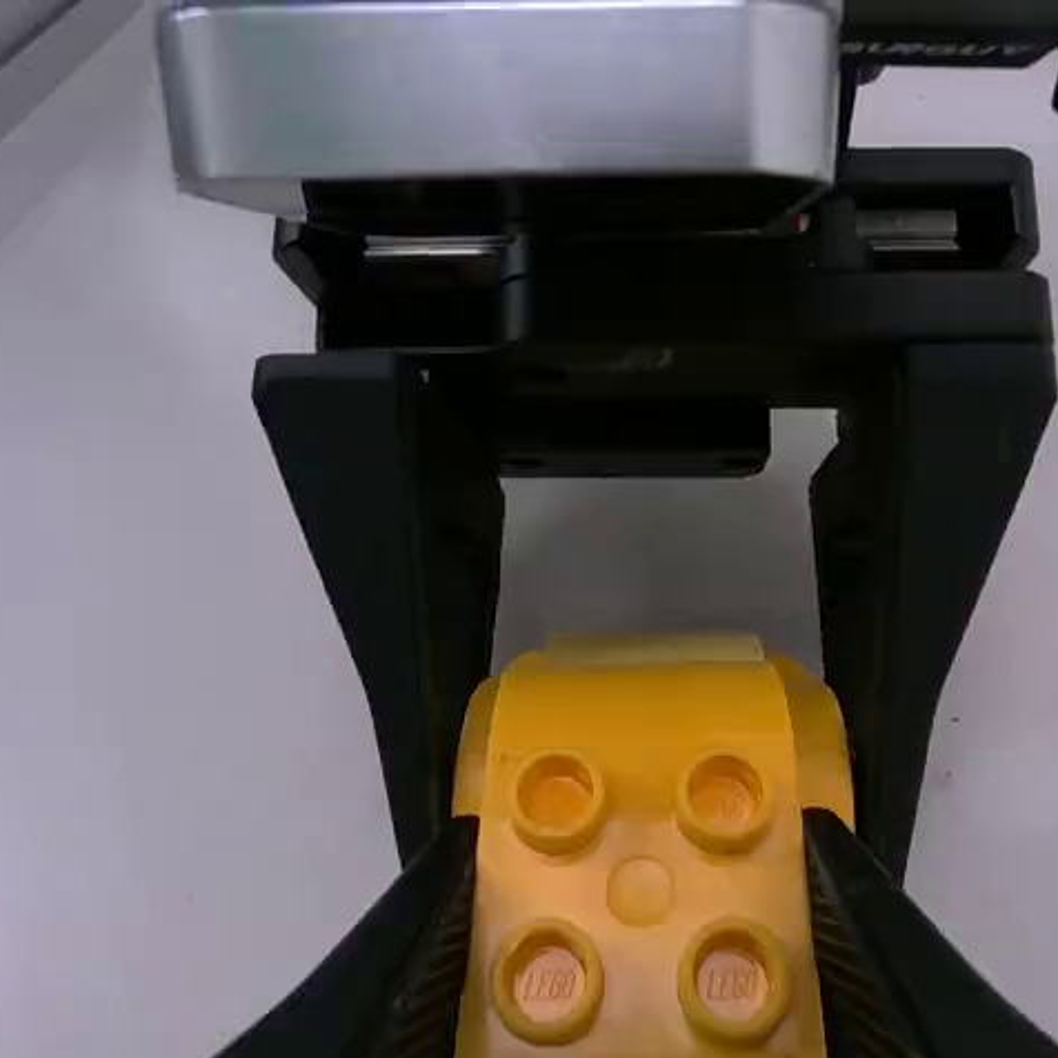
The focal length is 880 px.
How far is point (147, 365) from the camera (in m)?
0.22
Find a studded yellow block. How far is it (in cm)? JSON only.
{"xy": [639, 772], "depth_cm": 9.0}
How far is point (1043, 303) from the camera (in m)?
0.10
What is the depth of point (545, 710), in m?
0.10
